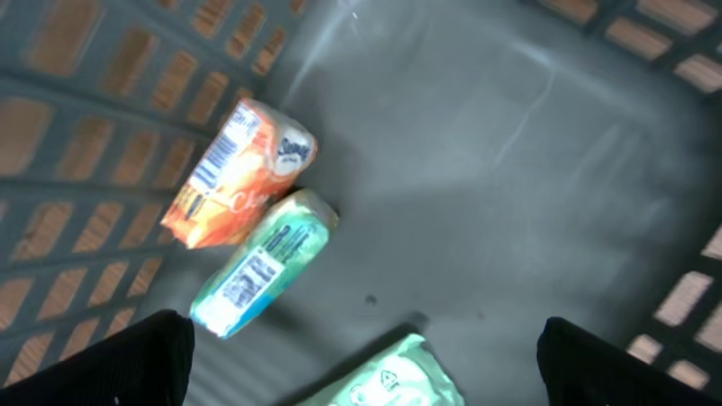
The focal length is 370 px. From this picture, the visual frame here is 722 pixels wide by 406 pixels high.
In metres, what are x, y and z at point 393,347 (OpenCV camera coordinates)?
(0.017, 0.079, 0.201)

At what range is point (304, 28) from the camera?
0.659ft

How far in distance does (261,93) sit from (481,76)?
4.80 inches

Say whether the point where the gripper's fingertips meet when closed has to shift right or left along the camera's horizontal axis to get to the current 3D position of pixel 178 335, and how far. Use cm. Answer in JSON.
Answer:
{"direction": "left", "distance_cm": 4.6}

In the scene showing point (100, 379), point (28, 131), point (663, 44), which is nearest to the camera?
point (100, 379)

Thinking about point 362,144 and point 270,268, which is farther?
point 362,144

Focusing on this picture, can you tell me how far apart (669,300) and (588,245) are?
41 millimetres

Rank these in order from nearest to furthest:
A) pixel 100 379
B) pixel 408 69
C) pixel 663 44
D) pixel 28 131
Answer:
pixel 100 379, pixel 28 131, pixel 663 44, pixel 408 69

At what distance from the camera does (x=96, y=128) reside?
133 millimetres

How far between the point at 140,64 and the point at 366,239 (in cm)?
13.6

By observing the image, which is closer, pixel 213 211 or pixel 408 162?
pixel 213 211

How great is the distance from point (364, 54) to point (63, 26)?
5.52 inches

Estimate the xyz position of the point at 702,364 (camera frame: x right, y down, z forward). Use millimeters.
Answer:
(134, 63, 143)

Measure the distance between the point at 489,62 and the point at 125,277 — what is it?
0.747 feet

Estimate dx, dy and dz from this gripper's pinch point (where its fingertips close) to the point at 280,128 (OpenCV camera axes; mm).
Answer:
(-38, -70, 79)

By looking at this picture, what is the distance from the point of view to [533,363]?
201 mm

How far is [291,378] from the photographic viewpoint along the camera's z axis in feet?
0.74

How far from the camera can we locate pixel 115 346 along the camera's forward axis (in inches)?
2.81

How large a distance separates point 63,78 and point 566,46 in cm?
21.8

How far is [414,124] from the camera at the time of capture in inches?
8.15

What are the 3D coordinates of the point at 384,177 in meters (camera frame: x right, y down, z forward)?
(0.013, -0.015, 0.210)

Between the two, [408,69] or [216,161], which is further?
[408,69]

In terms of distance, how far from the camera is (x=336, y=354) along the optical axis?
21.9 cm

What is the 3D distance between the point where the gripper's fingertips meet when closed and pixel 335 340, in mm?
133

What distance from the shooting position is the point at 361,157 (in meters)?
0.21

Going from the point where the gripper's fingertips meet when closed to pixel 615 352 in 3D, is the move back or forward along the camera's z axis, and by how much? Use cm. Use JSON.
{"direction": "back", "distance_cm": 2.3}

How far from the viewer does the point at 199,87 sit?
0.16 m
